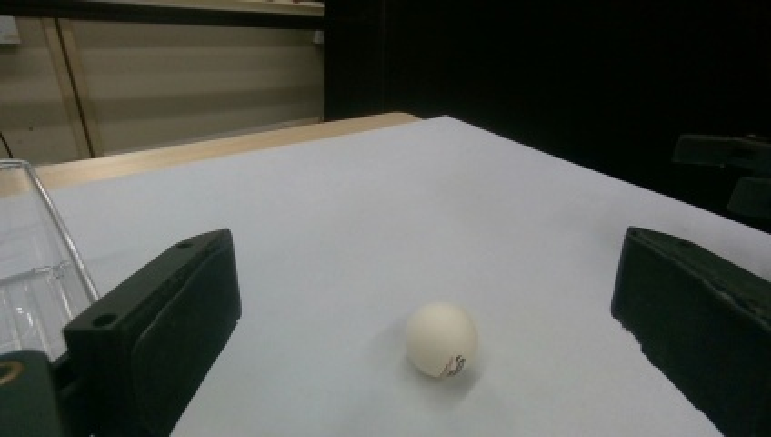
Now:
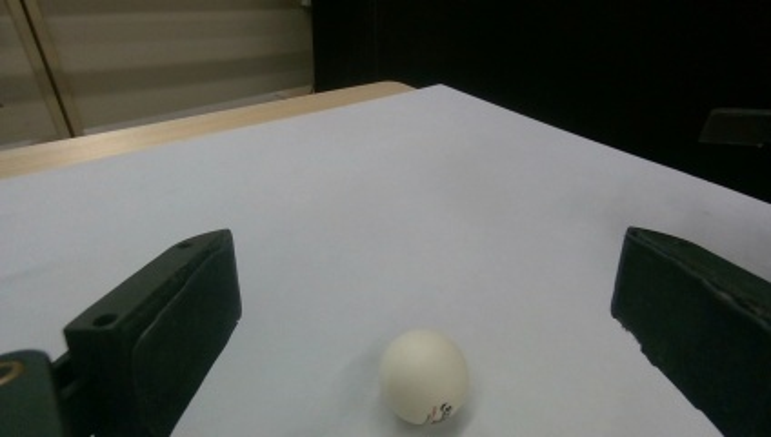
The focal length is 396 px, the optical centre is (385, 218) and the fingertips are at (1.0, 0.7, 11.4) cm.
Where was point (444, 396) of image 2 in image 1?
[459, 350]
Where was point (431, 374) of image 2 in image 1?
[449, 332]
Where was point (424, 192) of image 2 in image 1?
[432, 205]
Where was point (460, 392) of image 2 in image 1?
[472, 352]
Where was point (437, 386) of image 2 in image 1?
[454, 342]
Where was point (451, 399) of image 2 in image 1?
[465, 354]
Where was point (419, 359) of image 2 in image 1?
[440, 322]
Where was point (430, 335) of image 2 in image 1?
[447, 305]
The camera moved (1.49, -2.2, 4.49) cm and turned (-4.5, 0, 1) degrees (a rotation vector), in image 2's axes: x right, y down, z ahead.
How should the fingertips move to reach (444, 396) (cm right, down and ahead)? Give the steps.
In image 1: (459, 350)
Lens distortion: small
Corrected for the turn = (459, 350) rotated by (4.5, 0, -1) degrees = (459, 315)
Shift in y = 315 - 396 = -81 px
Pixels from centre = 315 - 218 = 97 px
Depth = (focal length * move down - pixels from centre * move ahead) / shift = (396 * (-2.2) - 97 * 4.49) / (-81) = (-871.2 - 435.53) / (-81) = -1306.73 / (-81) = 16.1 cm
Right of the camera = (x - centre x) * depth / focal length = (444 - 385) * 16.1 / 396 = 2.4 cm
Down from the camera = (y - centre y) * depth / focal length = (396 - 218) * 16.1 / 396 = 7.2 cm
Offset = (right, down, depth) - fingertips = (2.4, 7.2, 16.1) - (1.0, 0.7, 11.4) = (1.4, 6.5, 4.7) cm
Between the fingers? no
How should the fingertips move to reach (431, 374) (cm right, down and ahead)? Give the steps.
In image 1: (449, 332)
Lens distortion: small
Corrected for the turn = (449, 332) rotated by (4.5, 0, -1) degrees = (449, 298)
Shift in y = 298 - 374 = -76 px
Pixels from centre = 298 - 218 = 80 px
Depth = (focal length * move down - pixels from centre * move ahead) / shift = (396 * (-2.2) - 80 * 4.49) / (-76) = (-871.2 - 359.2) / (-76) = -1230.4 / (-76) = 16.2 cm
Right of the camera = (x - centre x) * depth / focal length = (431 - 385) * 16.2 / 396 = 1.9 cm
Down from the camera = (y - centre y) * depth / focal length = (374 - 218) * 16.2 / 396 = 6.4 cm
Offset = (right, down, depth) - fingertips = (1.9, 6.4, 16.2) - (1.0, 0.7, 11.4) = (0.9, 5.7, 4.8) cm
Between the fingers? no
